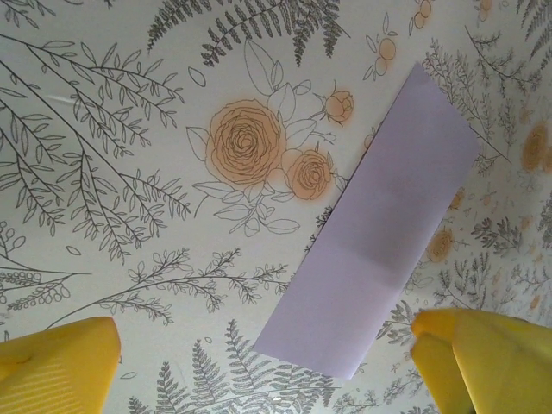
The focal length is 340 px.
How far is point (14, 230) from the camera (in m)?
0.118
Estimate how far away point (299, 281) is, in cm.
19.6
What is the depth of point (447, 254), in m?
0.273
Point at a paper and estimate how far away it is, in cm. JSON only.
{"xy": [323, 327], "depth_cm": 21.6}
